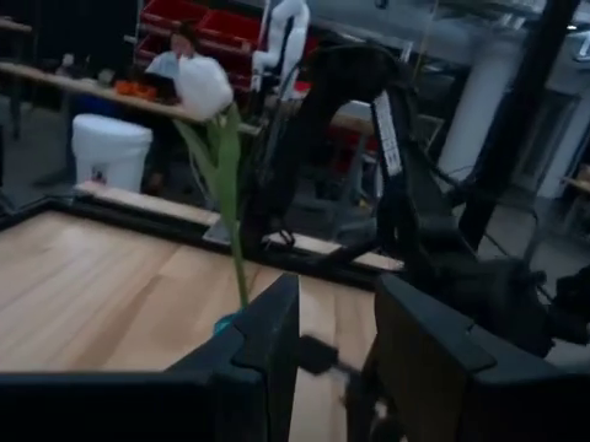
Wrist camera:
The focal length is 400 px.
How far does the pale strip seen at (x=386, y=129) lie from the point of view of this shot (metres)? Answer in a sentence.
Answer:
The z-distance from the camera to the pale strip seen at (x=386, y=129) is 0.43 metres.
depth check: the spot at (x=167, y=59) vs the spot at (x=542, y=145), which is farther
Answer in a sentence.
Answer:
Out of the spot at (x=167, y=59) and the spot at (x=542, y=145), the one further from the camera is the spot at (x=542, y=145).
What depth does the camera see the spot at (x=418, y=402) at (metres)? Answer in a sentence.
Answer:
The spot at (x=418, y=402) has a depth from the camera of 0.08 metres.
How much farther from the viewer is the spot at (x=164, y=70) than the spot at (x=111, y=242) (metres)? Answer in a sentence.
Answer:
The depth of the spot at (x=164, y=70) exceeds that of the spot at (x=111, y=242) by 2.17 metres.
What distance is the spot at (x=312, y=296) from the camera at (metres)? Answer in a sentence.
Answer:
The depth of the spot at (x=312, y=296) is 0.65 metres.
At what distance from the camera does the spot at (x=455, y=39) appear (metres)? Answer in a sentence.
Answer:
The picture puts the spot at (x=455, y=39) at a depth of 4.09 metres.
